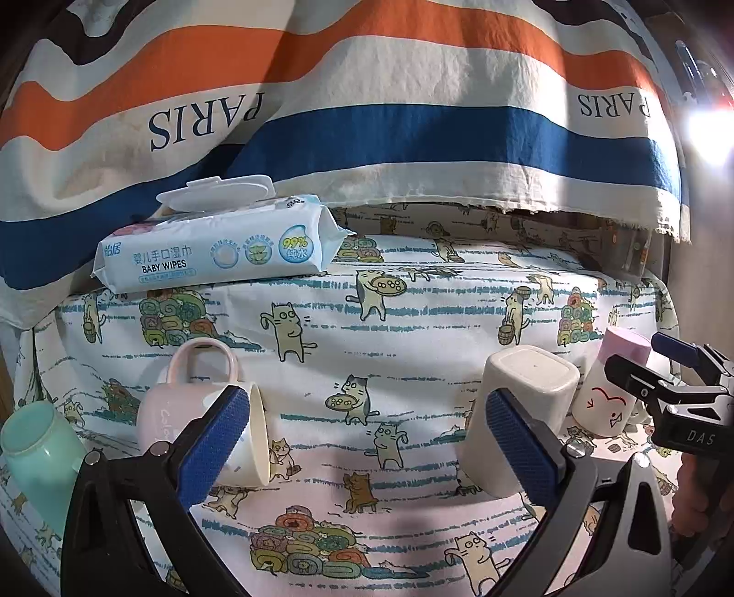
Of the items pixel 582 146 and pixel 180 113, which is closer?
pixel 180 113

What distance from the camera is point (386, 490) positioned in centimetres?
18.4

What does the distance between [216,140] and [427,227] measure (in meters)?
0.278

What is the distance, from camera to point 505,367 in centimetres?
17.1

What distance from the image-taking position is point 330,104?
20.3cm

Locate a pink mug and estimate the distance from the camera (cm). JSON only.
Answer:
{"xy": [184, 409], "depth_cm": 14.8}

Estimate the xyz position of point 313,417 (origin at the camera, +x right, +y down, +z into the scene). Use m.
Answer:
(-0.046, 0.097, 0.232)

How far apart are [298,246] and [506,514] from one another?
249mm

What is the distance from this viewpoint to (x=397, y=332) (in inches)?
8.53

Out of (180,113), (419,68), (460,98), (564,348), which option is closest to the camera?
(180,113)

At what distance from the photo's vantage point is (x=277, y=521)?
0.147 meters

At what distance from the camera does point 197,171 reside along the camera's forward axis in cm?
22.3

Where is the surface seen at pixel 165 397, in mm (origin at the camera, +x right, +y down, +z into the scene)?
(-139, 63, 153)

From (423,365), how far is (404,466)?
0.089 m

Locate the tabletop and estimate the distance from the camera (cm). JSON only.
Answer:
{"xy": [413, 299], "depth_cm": 21.6}

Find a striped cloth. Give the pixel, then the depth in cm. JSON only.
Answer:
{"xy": [413, 129], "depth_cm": 23.9}

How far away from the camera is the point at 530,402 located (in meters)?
0.149

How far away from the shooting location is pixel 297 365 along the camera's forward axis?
0.721 feet

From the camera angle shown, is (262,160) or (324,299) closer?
(324,299)

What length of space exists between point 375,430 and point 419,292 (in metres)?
0.132

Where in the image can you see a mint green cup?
(37, 450)
